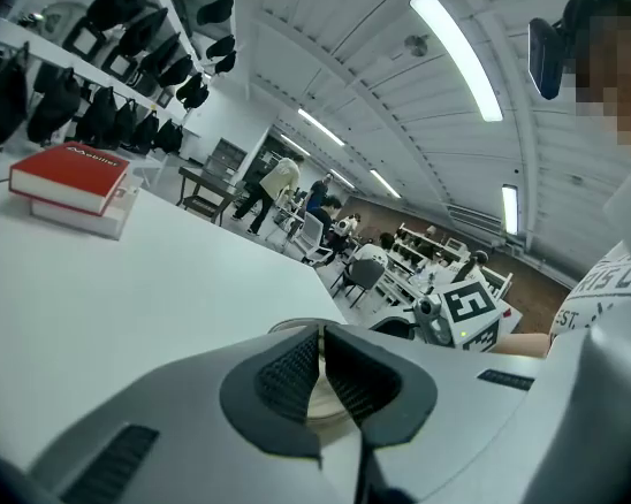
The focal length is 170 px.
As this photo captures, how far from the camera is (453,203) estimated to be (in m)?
3.286

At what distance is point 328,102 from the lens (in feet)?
8.456

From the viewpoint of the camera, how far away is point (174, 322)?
0.177 metres

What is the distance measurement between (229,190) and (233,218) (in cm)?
150.6

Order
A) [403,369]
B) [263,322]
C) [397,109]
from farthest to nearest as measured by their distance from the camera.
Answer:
[397,109] > [263,322] > [403,369]

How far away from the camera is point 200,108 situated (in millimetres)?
3023

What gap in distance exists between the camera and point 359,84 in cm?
176.4

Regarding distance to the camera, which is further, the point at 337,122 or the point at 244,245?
the point at 337,122

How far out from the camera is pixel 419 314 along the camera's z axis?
0.680 ft

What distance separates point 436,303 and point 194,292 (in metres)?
0.348

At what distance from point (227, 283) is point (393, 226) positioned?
4.979m

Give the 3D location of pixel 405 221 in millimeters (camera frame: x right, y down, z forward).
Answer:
(2535, -837, 4476)

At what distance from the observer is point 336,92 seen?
2236 millimetres

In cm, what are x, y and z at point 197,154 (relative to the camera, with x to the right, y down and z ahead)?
(-303.1, -244.1, 354.4)

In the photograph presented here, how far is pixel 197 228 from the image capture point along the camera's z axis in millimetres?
401

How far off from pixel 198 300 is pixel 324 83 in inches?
136.34

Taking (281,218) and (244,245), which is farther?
(281,218)

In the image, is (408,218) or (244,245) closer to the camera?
(244,245)

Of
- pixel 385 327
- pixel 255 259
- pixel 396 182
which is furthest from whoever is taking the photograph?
pixel 396 182

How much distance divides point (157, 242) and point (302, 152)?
4780 millimetres

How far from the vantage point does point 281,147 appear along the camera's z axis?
14.044 ft

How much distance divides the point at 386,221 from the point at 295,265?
476.7 centimetres

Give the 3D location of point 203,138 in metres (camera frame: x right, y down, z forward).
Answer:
(-2.843, -2.808, 3.401)
